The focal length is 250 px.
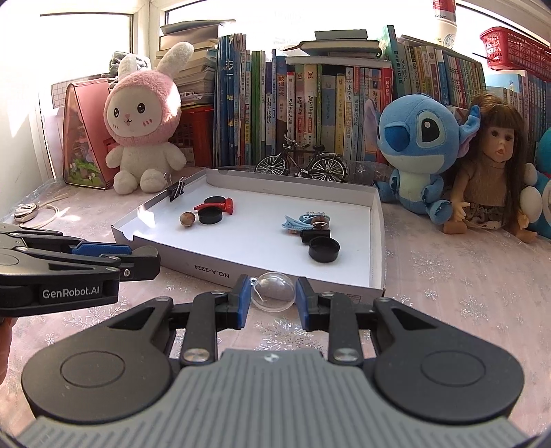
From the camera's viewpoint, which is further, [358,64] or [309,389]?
[358,64]

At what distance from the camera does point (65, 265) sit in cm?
9.7

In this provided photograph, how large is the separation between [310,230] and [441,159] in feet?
0.710

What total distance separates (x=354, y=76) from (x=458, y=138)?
235mm

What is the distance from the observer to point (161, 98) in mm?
385

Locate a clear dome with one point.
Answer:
(273,291)

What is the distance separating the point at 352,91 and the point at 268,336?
1.490 ft

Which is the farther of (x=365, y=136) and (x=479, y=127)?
(x=365, y=136)

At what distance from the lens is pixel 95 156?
44.0 cm

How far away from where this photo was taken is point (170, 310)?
0.270ft

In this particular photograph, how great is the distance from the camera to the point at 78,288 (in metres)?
0.093

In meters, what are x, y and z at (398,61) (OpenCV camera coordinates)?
(0.247, -0.307, 0.386)

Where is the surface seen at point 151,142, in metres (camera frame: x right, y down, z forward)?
(-0.227, -0.144, 0.430)

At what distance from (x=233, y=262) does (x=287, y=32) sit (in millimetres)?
457

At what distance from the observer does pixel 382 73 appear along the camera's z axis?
15.53 inches

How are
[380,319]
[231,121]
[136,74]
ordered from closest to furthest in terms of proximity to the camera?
[380,319] → [136,74] → [231,121]

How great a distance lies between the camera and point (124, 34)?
58.7 cm

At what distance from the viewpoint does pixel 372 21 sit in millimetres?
453
